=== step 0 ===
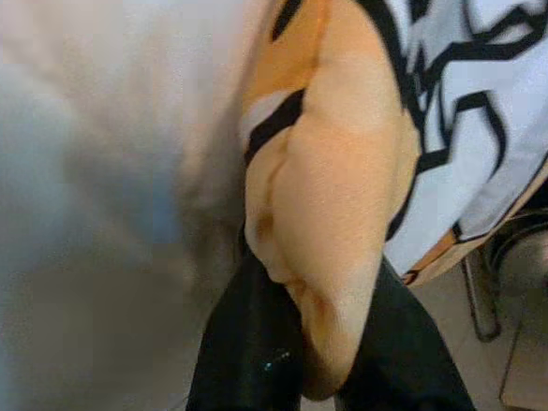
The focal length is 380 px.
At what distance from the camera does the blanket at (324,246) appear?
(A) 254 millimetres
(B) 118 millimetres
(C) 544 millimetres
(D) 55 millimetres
D
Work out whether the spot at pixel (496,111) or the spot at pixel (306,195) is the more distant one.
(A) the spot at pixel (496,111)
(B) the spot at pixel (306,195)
A
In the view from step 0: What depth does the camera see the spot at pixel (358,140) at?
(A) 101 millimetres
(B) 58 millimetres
B
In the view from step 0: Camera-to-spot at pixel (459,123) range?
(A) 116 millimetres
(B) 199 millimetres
A
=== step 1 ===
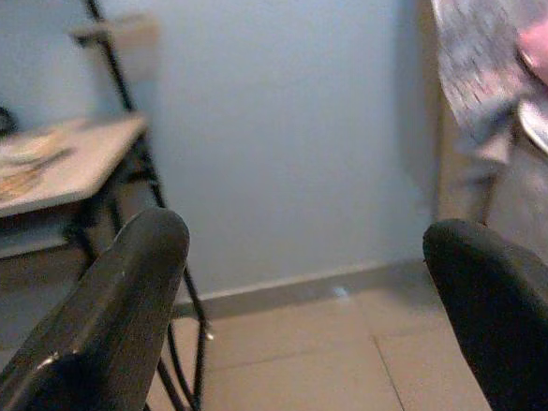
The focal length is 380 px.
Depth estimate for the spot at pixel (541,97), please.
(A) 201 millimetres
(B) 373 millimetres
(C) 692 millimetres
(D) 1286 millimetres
C
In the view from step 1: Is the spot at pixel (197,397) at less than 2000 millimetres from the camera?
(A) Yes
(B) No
A
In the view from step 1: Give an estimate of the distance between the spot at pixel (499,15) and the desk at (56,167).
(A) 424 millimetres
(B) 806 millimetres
B
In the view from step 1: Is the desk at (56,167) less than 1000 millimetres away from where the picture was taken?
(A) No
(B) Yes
B
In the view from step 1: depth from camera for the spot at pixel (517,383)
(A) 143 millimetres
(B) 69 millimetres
B
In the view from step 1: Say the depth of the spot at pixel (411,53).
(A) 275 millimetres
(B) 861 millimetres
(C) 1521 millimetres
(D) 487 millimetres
B
